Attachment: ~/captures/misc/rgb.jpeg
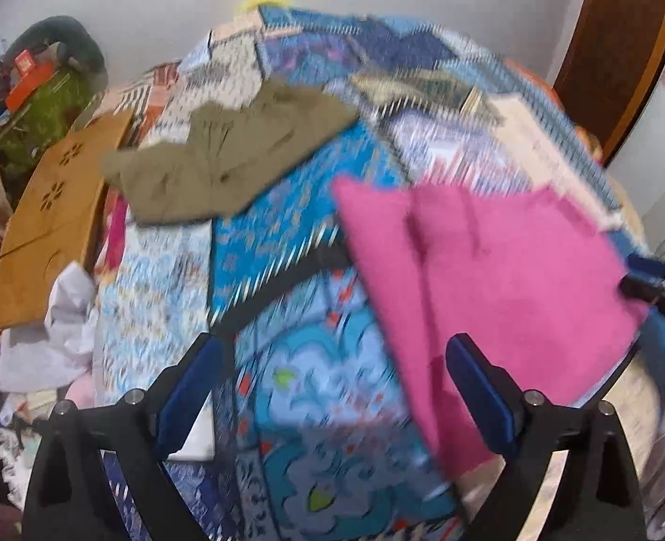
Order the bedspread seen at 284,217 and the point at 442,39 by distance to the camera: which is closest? the bedspread seen at 284,217
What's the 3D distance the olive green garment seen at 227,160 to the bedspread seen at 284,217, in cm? 17.8 centimetres
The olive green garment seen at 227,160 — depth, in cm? 36.2 centimetres
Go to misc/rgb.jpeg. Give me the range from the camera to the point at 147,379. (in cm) 20.6 centimetres
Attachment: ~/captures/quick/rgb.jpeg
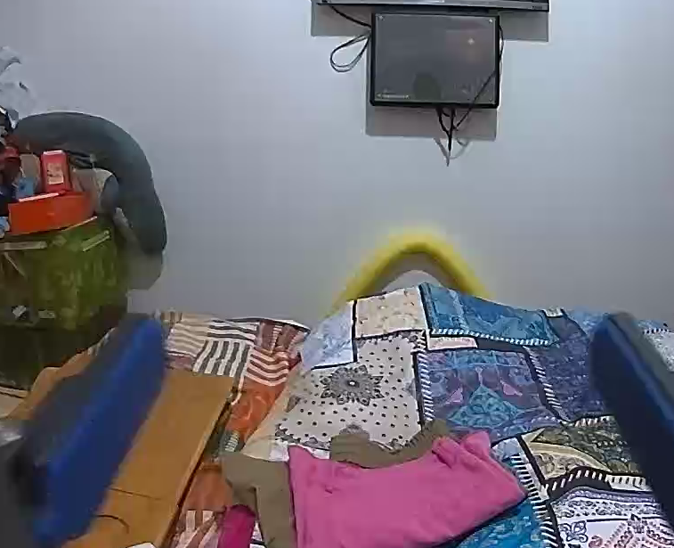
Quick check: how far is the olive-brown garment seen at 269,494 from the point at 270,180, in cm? 131.6 centimetres
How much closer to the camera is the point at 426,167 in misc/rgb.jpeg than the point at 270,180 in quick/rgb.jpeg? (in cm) 153.1 centimetres
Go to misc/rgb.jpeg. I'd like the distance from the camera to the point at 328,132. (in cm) 30.8 centimetres
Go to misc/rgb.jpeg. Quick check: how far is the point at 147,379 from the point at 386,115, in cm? 36.5 centimetres
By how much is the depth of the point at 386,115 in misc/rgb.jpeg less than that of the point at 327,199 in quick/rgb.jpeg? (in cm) 149.2 centimetres
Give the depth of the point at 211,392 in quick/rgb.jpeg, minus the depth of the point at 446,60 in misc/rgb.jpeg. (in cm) 49.1 centimetres
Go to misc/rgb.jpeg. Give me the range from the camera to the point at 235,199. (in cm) 33.3 centimetres
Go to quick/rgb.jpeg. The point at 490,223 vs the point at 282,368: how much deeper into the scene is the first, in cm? 60.7 centimetres
